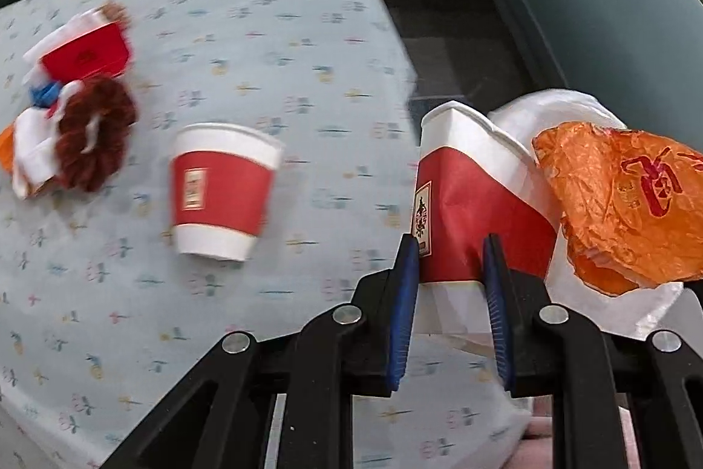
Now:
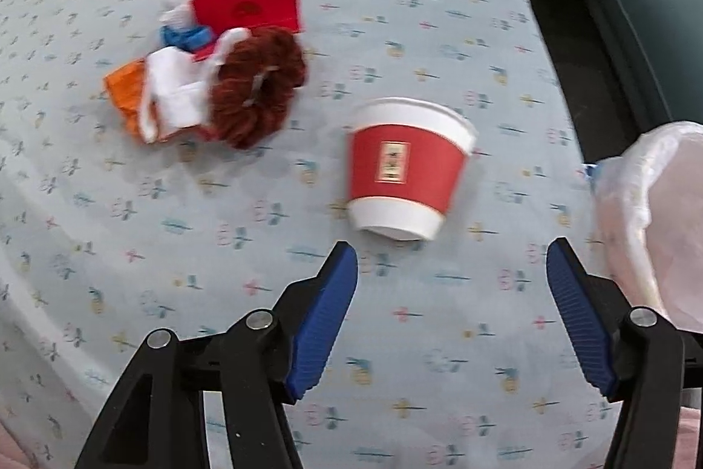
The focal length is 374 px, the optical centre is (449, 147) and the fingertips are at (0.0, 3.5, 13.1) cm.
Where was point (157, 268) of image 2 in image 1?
[51, 308]
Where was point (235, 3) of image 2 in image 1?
[75, 55]
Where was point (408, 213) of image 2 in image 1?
[211, 237]
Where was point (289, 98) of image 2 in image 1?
[125, 136]
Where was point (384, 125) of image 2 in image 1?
[187, 153]
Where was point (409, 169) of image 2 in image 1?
[208, 194]
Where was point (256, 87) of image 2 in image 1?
[93, 134]
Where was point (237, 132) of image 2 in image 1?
[81, 179]
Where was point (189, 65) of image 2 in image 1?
[44, 122]
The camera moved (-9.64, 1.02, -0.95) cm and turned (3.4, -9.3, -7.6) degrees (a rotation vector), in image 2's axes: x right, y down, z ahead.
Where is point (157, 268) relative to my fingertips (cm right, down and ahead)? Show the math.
Same point in image 1: (51, 308)
Lens distortion: too large to triangulate
Estimated depth ~ 18.2 cm
Right of the camera ~ -19.5 cm
Down from the camera ~ 8.1 cm
Offset = (right, down, depth) - fingertips = (-19.5, 8.1, 18.2) - (0.0, 3.5, 13.1) = (-19.5, 4.6, 5.1) cm
Between the fingers? no
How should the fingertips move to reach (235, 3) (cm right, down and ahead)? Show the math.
Same point in image 1: (75, 55)
Lens distortion: too large to triangulate
Estimated depth ~ 24.3 cm
Right of the camera ~ -16.9 cm
Down from the camera ~ -11.3 cm
Offset = (right, down, depth) - fingertips = (-16.9, -11.3, 24.3) - (0.0, 3.5, 13.1) = (-16.9, -14.8, 11.2) cm
Between the fingers? no
